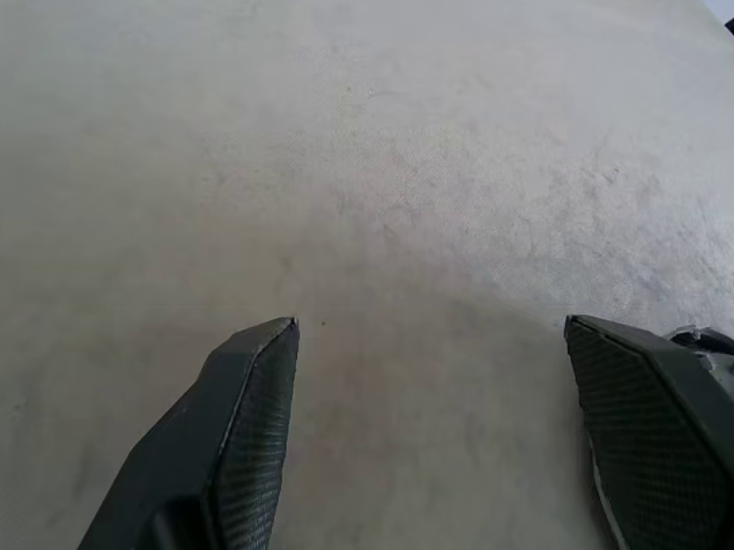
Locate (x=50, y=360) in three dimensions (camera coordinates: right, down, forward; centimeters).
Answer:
(-6.3, 1.7, 10.5)

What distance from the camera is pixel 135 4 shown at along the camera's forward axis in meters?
0.17

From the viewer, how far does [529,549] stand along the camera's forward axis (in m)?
0.13

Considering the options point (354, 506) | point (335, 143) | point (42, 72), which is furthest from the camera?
point (335, 143)

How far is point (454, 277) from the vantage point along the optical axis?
16.7 cm

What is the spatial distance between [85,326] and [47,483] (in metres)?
0.03

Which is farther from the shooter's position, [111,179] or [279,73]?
[279,73]

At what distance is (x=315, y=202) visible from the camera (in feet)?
0.52

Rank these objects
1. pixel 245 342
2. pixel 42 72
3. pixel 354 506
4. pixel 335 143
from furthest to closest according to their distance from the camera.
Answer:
pixel 335 143
pixel 42 72
pixel 354 506
pixel 245 342

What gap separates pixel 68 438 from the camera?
0.10 meters

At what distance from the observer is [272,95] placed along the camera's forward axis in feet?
0.57

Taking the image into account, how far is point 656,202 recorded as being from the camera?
247 mm

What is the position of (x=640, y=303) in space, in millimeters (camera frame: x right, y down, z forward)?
(106, 11, 202)

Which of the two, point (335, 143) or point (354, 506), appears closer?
point (354, 506)

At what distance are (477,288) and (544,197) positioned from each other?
0.06 meters

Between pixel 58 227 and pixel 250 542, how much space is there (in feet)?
0.29

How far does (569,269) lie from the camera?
7.67 inches

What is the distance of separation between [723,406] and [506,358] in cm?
9.7

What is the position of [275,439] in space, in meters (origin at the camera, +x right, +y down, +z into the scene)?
(-0.015, 0.026, 0.083)

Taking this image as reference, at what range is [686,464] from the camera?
6.2 cm

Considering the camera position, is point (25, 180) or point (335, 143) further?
point (335, 143)

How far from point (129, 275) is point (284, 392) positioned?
2.08 inches

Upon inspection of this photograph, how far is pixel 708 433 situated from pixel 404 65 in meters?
0.19
